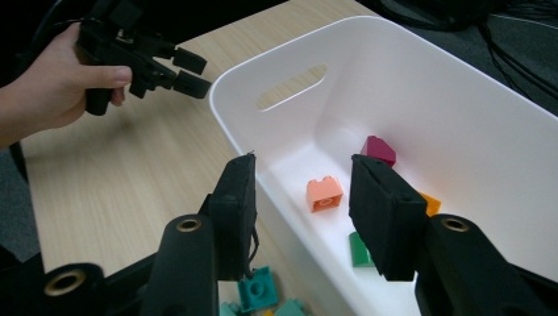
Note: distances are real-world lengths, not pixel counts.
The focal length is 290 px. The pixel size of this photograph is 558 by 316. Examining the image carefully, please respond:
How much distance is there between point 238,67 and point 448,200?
24.2 centimetres

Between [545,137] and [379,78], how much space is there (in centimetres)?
14.0

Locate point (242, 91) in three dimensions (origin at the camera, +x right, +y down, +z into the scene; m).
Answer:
(-0.030, -0.056, 0.243)

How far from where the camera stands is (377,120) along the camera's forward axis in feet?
1.051

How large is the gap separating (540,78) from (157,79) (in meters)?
1.701

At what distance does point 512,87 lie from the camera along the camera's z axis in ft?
4.227

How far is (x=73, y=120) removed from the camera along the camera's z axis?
325mm

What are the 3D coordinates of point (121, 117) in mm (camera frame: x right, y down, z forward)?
(-222, -56, 403)

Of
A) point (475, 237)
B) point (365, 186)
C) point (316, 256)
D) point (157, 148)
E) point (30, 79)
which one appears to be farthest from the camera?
point (157, 148)

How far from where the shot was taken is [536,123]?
0.194 metres

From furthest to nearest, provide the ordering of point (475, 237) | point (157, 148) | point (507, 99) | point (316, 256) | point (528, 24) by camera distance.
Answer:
point (528, 24)
point (157, 148)
point (507, 99)
point (316, 256)
point (475, 237)

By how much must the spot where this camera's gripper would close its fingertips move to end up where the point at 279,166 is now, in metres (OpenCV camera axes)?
(-0.007, 0.004, 0.225)

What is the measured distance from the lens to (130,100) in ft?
1.386

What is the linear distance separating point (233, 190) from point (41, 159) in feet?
1.354

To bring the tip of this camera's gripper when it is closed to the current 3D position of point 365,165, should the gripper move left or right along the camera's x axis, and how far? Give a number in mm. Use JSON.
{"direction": "right", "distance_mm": 19}

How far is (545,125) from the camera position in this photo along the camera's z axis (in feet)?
0.625

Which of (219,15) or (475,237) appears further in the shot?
(219,15)

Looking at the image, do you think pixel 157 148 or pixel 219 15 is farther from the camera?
pixel 219 15

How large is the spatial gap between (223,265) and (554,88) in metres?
1.768

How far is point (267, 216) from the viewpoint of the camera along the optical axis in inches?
9.36

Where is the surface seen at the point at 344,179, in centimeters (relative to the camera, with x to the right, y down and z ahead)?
(7.5, 2.5, 32.7)

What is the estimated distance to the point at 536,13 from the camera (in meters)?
1.596

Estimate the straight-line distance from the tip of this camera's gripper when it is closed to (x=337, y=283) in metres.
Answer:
0.060

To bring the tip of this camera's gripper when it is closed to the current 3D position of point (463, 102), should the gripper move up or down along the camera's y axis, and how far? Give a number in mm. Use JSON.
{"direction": "up", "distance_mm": 52}

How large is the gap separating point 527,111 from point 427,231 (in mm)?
191

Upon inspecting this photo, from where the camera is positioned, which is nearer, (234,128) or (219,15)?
(234,128)

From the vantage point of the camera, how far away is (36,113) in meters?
0.286
